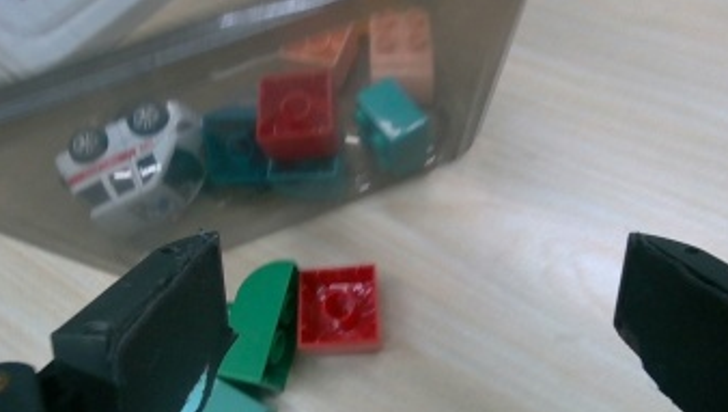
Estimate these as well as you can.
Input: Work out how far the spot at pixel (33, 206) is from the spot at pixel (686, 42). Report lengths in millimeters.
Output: 312 millimeters
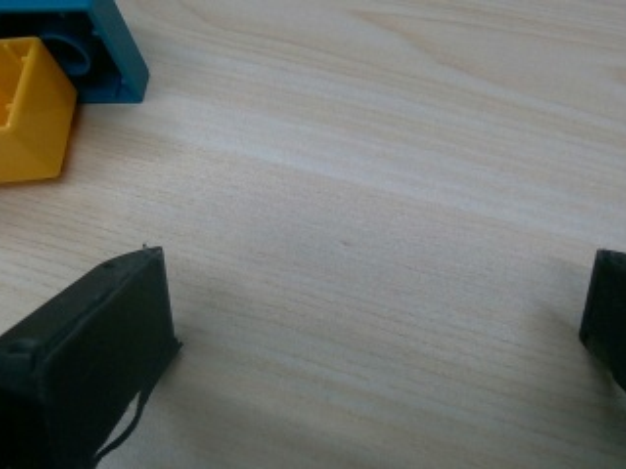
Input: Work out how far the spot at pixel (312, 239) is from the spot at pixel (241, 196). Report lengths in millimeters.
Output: 23 millimeters
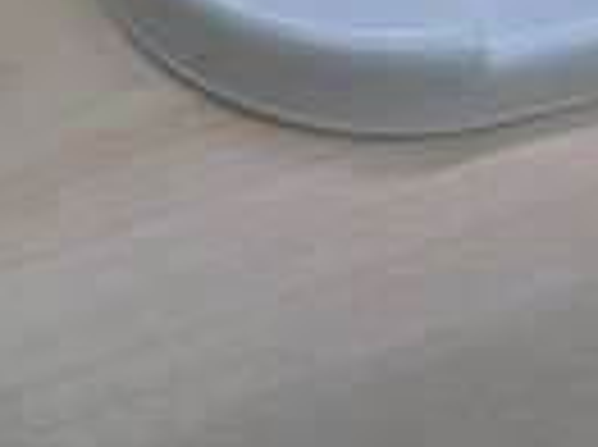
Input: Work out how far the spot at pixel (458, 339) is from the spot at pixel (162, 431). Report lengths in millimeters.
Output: 34 millimeters
